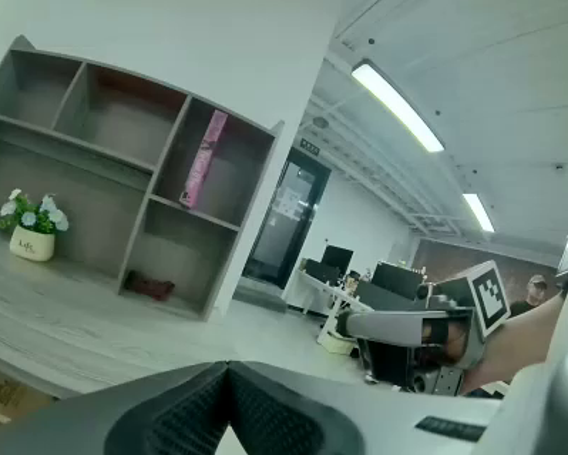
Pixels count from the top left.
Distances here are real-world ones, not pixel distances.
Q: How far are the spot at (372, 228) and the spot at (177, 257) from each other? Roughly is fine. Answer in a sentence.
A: The spot at (177, 257) lies at a distance from the spot at (372, 228) of about 14 feet.
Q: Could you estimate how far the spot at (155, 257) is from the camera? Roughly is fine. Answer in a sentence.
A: Seen from the camera, the spot at (155, 257) lies at a depth of 2 feet.
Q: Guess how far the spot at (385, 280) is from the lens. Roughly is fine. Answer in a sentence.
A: The camera is separated from the spot at (385, 280) by 8 feet.
